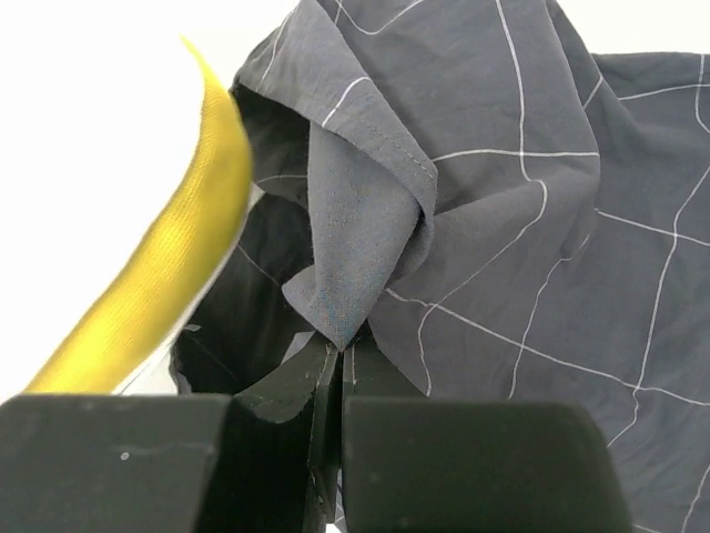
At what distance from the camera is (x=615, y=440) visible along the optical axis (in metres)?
0.279

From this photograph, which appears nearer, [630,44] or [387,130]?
[387,130]

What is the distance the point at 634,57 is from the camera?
25.7 centimetres

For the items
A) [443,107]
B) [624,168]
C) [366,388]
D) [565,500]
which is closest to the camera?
[565,500]

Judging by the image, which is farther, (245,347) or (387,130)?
(245,347)

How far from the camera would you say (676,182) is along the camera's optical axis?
26.8 cm

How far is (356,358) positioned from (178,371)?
9.57 inches

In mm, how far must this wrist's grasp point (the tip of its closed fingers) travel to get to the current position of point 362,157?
57

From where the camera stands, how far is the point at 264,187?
0.934ft

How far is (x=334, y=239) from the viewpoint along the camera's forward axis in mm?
124

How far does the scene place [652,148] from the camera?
0.865 ft

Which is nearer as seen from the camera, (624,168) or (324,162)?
(324,162)

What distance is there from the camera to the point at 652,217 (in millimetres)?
273

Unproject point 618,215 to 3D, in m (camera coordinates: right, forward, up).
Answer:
(0.167, 0.275, 0.035)

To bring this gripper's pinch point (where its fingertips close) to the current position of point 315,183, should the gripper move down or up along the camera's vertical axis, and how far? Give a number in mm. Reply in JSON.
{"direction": "up", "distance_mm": 45}

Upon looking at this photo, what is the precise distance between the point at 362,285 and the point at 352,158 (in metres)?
0.039

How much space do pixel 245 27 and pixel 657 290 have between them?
0.320 m

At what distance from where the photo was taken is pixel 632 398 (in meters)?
0.282

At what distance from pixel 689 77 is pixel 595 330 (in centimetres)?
16.3

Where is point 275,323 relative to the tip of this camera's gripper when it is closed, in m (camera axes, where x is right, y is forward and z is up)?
(-0.056, 0.178, -0.021)

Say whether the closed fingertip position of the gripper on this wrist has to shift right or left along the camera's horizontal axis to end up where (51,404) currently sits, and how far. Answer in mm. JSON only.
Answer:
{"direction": "left", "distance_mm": 18}

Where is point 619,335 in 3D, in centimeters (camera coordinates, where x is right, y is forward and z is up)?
(17.0, 28.1, -4.2)

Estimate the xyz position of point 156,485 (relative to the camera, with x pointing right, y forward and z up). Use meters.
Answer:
(-0.014, 0.030, -0.015)

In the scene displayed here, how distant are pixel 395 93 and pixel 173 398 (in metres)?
0.209

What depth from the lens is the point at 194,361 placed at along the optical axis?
0.314 metres

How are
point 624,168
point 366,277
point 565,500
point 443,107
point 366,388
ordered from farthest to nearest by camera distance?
point 624,168, point 443,107, point 366,277, point 366,388, point 565,500

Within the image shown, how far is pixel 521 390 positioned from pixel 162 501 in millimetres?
279
